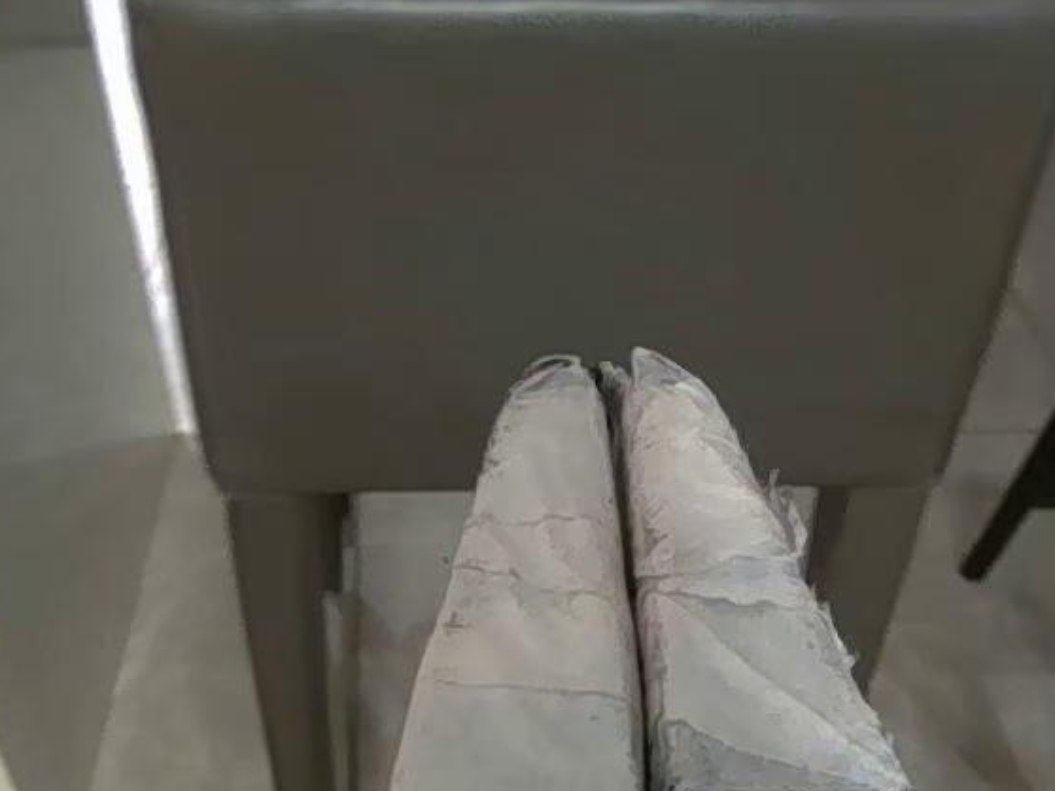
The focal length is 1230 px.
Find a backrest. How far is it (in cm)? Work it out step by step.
Position in the image: (505, 161)
Endpoints: (165, 228), (1018, 228)
Size in pixels = 1018 - 165 = 853 px
Real size ≈ 37.2 cm
Depth = focal length · real size / size in pixels = 1230 · 37.2 / 853 = 53.6 cm
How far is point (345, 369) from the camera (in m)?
0.583
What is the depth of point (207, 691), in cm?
121.5
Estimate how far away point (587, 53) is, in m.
0.480
